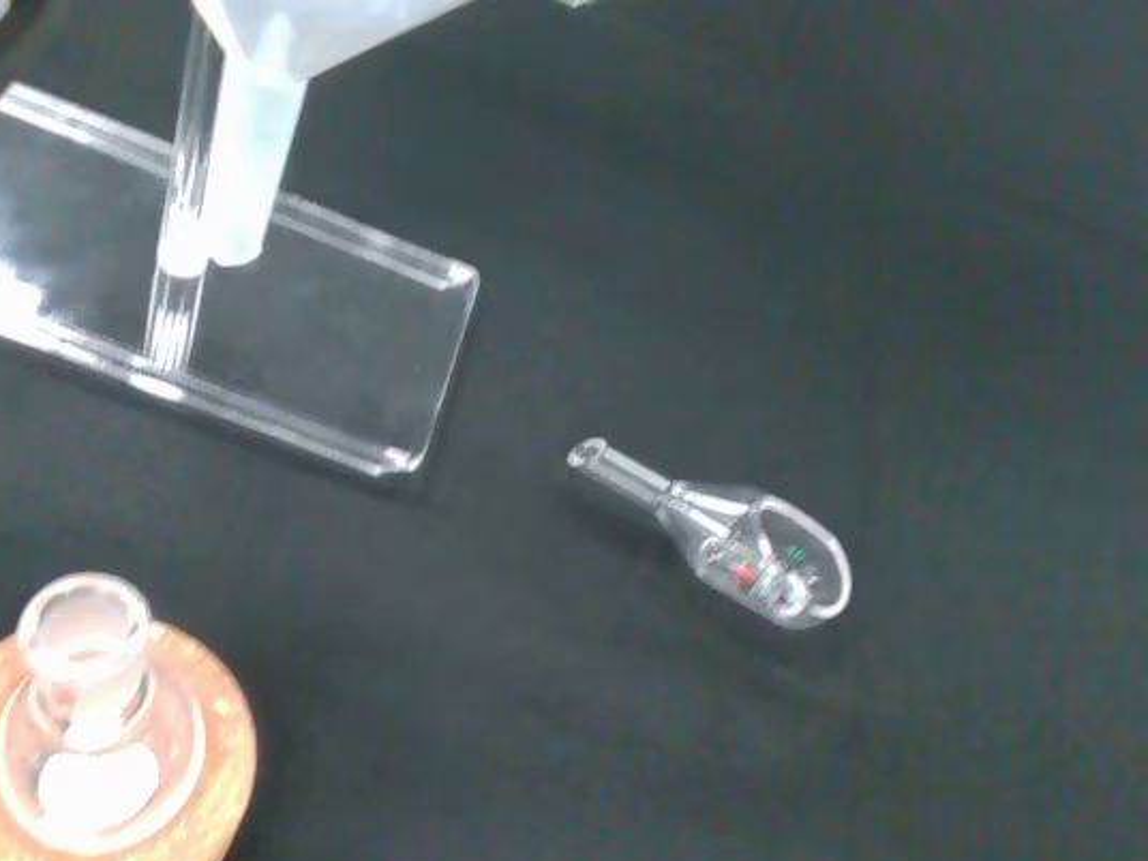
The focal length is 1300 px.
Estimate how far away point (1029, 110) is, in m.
0.674
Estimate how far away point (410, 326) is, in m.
0.473
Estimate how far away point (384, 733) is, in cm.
38.8
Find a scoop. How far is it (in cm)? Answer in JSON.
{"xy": [731, 549], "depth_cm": 45.1}
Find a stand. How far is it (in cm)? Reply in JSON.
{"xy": [185, 191], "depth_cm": 41.8}
